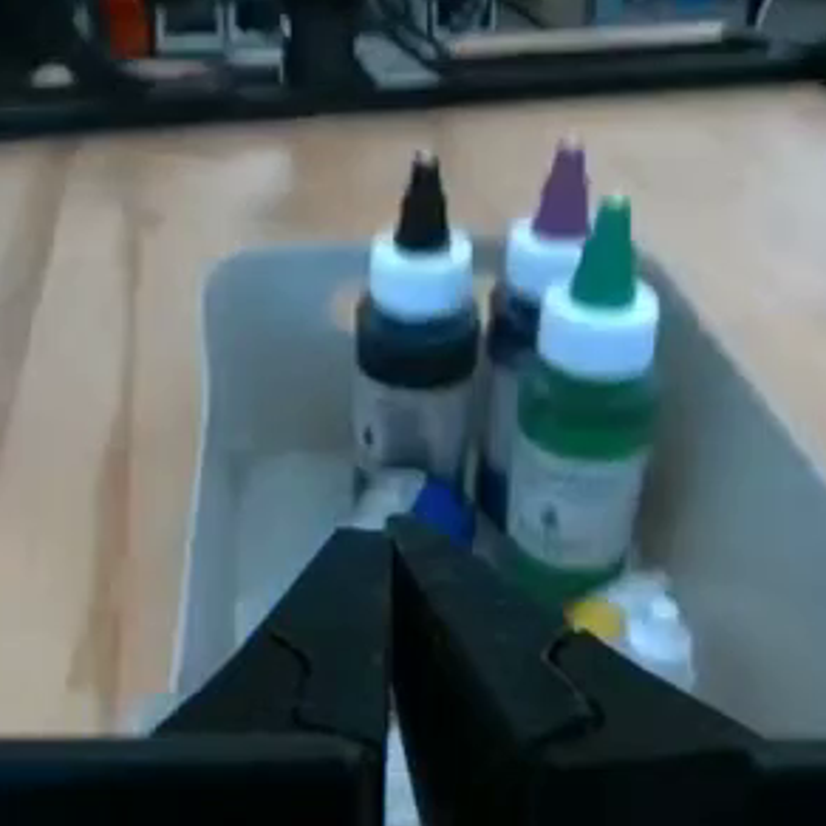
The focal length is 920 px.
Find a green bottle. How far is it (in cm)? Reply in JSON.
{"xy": [589, 383], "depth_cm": 21.5}
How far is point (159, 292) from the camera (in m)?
0.445
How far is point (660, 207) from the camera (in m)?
0.504
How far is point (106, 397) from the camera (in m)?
0.371
